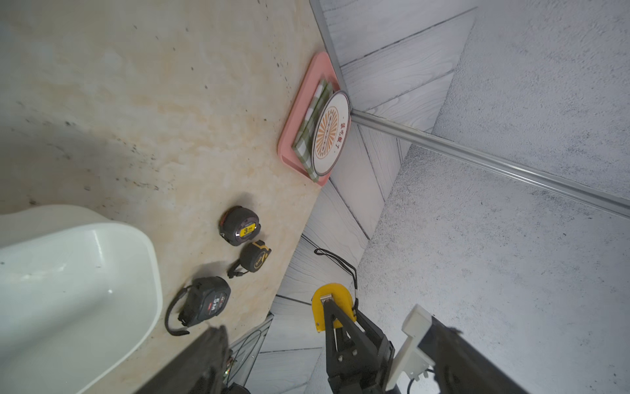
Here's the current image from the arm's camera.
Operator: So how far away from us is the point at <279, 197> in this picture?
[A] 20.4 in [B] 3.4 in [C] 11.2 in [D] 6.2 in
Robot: A
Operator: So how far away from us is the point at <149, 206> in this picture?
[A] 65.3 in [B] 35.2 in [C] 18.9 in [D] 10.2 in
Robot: D
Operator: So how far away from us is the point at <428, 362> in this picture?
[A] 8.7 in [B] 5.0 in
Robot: A
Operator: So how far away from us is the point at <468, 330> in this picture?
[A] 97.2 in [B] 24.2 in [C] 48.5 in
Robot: B
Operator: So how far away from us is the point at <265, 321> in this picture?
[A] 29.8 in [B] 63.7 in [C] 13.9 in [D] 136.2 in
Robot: A
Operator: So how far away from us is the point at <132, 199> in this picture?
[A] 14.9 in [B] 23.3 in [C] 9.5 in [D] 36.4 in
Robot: C
